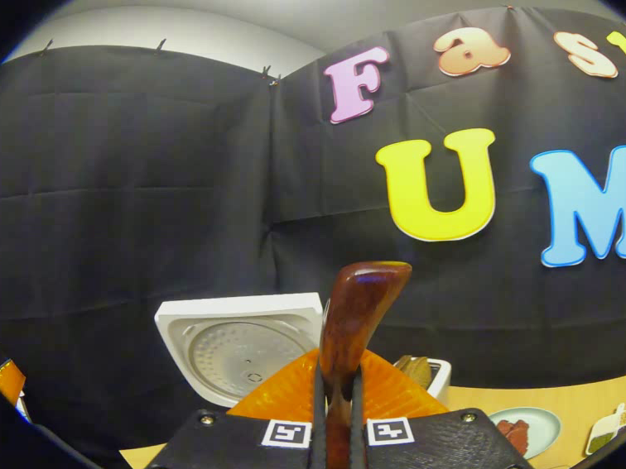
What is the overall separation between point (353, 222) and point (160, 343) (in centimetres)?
92.2

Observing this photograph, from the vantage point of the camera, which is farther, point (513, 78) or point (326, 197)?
point (326, 197)

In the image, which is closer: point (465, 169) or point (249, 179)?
point (465, 169)

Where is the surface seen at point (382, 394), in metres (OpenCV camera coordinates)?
(0.027, 0.074, 0.087)

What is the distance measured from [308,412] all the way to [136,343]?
1065 mm

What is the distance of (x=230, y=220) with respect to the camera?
105.5cm

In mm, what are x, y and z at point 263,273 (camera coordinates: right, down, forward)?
(-215, 191, 1129)

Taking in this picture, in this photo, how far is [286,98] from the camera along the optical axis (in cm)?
108.2

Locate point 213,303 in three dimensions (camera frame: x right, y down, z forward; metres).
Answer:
(-0.130, 0.100, 0.316)

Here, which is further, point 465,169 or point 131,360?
point 131,360

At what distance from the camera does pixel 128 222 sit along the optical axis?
30.39 inches

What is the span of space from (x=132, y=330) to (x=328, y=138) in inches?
43.99

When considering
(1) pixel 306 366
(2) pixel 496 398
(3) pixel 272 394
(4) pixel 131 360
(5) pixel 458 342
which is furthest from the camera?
(4) pixel 131 360

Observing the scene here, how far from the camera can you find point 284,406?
8.1 cm

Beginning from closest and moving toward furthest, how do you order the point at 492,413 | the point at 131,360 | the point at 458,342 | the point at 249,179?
the point at 492,413
the point at 458,342
the point at 131,360
the point at 249,179

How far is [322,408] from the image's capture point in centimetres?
8.0

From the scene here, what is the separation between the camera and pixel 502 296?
0.512m

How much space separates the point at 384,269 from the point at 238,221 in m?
1.050

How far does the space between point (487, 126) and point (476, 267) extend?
0.420 meters

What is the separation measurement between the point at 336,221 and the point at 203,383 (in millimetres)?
683

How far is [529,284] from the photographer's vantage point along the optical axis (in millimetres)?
463

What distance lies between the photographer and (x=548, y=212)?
1.408 feet

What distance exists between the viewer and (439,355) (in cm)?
62.2
